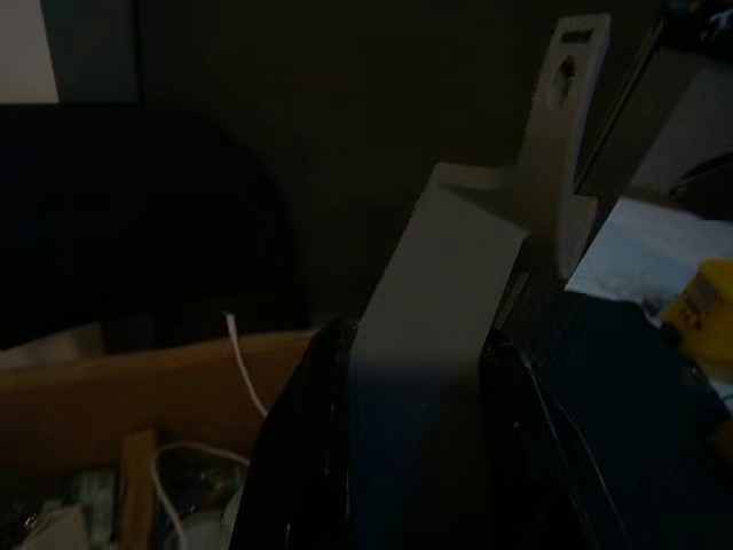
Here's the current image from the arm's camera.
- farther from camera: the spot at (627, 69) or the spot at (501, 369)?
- The spot at (627, 69)
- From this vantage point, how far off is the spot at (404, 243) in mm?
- Roughly 108 mm
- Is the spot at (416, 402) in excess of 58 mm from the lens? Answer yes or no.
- Yes
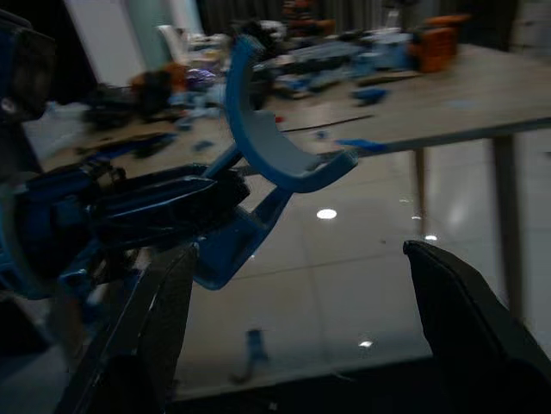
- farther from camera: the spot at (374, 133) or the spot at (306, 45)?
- The spot at (306, 45)
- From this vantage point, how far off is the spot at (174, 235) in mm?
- Roughly 159 mm
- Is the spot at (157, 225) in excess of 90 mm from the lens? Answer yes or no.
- Yes
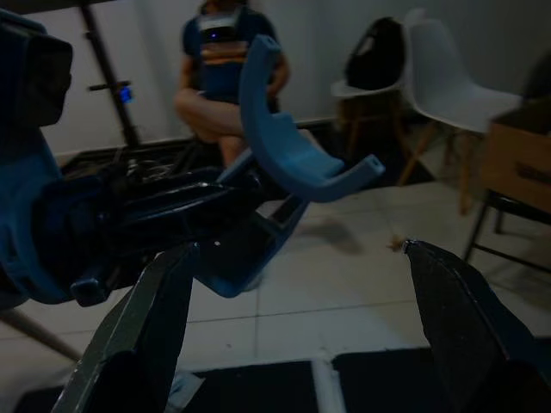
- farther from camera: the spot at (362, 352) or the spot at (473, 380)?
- The spot at (362, 352)
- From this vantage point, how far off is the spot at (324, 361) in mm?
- Roughly 919 mm
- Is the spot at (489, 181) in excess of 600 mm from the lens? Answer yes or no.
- Yes
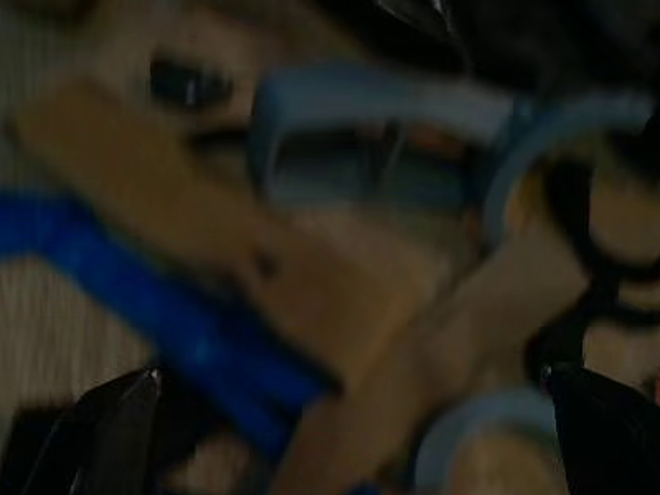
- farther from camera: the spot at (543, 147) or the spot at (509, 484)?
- The spot at (543, 147)
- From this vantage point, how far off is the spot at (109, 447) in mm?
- Roughly 83 mm
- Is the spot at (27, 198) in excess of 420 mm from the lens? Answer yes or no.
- No
